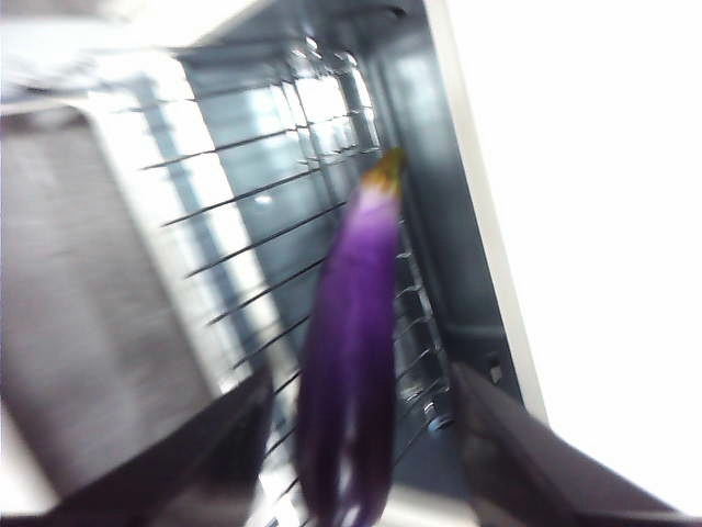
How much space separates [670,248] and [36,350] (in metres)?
0.277

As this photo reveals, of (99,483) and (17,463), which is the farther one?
(17,463)

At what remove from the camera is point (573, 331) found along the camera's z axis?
0.196 m

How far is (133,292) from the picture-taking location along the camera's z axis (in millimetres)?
266

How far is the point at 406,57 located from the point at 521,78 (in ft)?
0.485

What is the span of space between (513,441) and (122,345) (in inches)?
9.14

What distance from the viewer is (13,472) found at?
218 mm

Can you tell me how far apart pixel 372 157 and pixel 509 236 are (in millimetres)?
176

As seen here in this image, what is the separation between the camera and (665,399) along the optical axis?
0.220 metres

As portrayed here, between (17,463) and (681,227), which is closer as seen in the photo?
(681,227)

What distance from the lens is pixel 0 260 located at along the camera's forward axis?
22.1 cm

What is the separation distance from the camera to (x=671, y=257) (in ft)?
0.642

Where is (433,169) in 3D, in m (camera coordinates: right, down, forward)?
(0.049, -0.061, 0.325)

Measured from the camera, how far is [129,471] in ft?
0.249

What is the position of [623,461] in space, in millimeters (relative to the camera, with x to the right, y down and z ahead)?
(121, 91, 227)

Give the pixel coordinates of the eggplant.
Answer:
[351,362]

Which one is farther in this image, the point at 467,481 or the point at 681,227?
the point at 681,227

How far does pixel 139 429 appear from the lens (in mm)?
263
